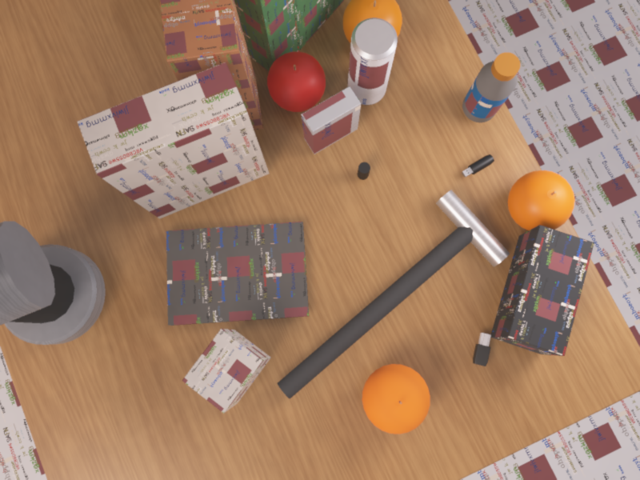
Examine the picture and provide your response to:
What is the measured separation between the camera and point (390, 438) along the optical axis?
27.26 inches

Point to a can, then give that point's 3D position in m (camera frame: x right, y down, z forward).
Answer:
(371, 59), at (0.059, -0.207, 0.639)

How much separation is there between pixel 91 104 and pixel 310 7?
0.328 metres

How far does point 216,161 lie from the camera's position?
63.4 cm

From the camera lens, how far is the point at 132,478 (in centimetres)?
68.8

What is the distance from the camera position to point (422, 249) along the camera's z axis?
2.403ft

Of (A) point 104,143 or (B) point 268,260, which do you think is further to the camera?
(B) point 268,260

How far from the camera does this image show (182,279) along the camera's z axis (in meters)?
0.717

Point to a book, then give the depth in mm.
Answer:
(236, 274), 717 mm

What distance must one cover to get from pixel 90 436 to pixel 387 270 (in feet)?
1.411

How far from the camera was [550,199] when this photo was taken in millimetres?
668

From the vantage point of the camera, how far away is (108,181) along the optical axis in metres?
0.567

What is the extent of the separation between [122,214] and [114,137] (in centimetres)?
21.9

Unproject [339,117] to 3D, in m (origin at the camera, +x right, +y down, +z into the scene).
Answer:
(0.024, -0.149, 0.679)

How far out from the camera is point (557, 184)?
0.673 m

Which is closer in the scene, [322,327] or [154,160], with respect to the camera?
[154,160]

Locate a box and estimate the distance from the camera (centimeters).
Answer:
(177, 143), 54.9 centimeters

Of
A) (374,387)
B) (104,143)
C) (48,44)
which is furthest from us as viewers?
(48,44)

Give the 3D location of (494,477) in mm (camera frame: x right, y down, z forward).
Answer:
(423, 574, 1351)

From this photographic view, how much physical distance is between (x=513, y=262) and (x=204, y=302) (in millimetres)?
400
